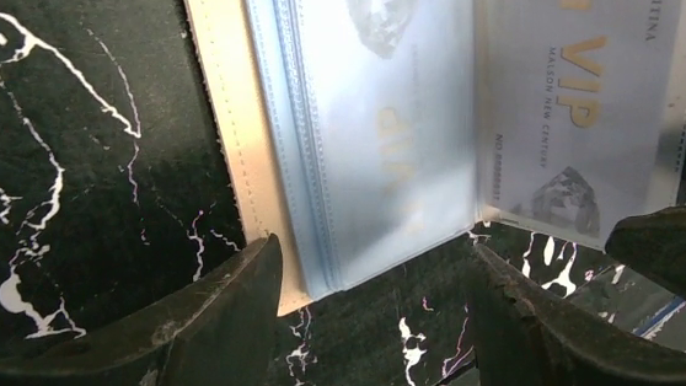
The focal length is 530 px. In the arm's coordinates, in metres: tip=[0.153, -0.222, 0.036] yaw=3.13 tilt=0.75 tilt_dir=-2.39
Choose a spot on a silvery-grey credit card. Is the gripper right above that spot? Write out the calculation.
Silvery-grey credit card: at (381, 3)
Where the gripper would land: (349, 235)
Error right in the image ≈ 0.012 m
Error up in the image ≈ 0.065 m
Image right, in the arm's axes = (cos(yaw), sin(yaw)) = (cos(3.13), sin(3.13)) = (-1.000, 0.012)
Image up, in the arm's axes = (-sin(yaw), cos(yaw)) = (-0.012, -1.000)
Move = error right × image right + error up × image up = 0.012 × (-1.000, 0.012) + 0.065 × (-0.012, -1.000) = (-0.013, -0.065) m
Target = tip + move = (0.153, -0.222) + (-0.013, -0.065) = (0.140, -0.287) m
Distance to move = √((-0.013)² + (-0.065)²) = 0.066 m
Lined up (within 0.02 m)? 0.066 ≥ 0.02, so no
